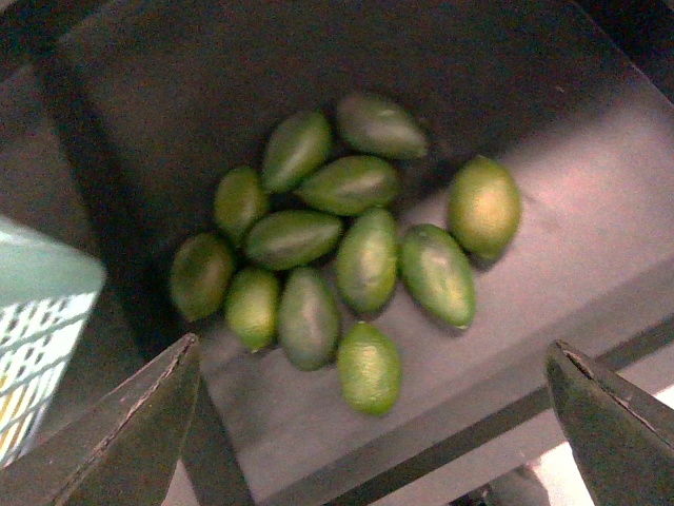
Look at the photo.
How far apart, point to point, are the point at column 258, row 254 and the point at column 555, row 202? Answer in meters. Return JSON.
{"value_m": 0.287}
Estimate depth: the point at column 236, row 309. Answer in meters. Return JSON.
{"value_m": 0.402}
Say the depth of the point at column 258, row 254. Answer in meters. Return JSON.
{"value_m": 0.408}
Camera distance of the point at column 555, row 202? Answer in meters. Return JSON.
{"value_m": 0.394}
What depth would a depth sensor at the camera report for the point at column 253, row 351? Answer in meters. Return JSON.
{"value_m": 0.405}
Could you work out the distance between the point at column 513, row 209 and the point at column 514, row 309? Answer in meters. Return JSON.
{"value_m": 0.091}
What depth does the camera see the point at column 514, row 309 at? Answer in meters. Return JSON.
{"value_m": 0.377}
what is distance of the point at column 323, row 409 to the camera
Answer in meters. Return JSON.
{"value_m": 0.390}
